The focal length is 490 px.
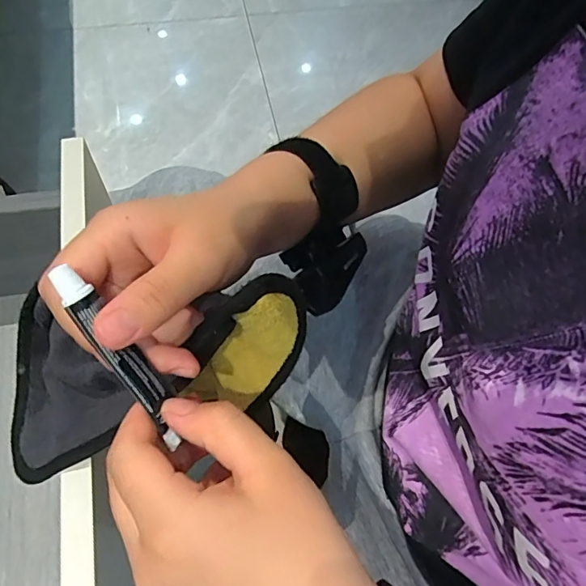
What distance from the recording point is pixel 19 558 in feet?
1.381

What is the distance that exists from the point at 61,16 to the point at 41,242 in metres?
0.939

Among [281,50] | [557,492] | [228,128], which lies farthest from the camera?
[281,50]

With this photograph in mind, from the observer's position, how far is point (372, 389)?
0.398 m

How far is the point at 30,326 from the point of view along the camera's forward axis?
1.116ft

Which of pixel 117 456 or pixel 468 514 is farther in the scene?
pixel 468 514

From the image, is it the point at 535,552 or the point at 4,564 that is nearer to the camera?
the point at 535,552

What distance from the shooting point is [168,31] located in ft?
3.767

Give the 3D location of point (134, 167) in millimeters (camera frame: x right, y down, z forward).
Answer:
(-312, -248, 964)

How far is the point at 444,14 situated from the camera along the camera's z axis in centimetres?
123.5

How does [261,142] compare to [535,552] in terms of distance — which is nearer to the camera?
[535,552]

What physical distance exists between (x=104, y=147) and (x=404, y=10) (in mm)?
810

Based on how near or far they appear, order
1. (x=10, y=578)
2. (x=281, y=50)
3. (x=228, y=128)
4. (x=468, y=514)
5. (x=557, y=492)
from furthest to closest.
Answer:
(x=281, y=50), (x=228, y=128), (x=10, y=578), (x=468, y=514), (x=557, y=492)

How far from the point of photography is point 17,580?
1.354 ft

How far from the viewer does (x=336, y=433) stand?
1.394ft

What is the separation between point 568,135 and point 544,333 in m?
0.080

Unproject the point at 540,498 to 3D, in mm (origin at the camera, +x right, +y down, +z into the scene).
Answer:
(87, 73, 173)

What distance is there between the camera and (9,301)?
53.4 cm

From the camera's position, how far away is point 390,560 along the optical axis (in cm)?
37.3

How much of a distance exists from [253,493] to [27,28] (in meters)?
1.178

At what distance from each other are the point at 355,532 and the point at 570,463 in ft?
0.937

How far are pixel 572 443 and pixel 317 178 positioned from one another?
0.194 meters

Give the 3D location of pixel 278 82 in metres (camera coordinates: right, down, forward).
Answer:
(-0.032, -0.470, 1.090)
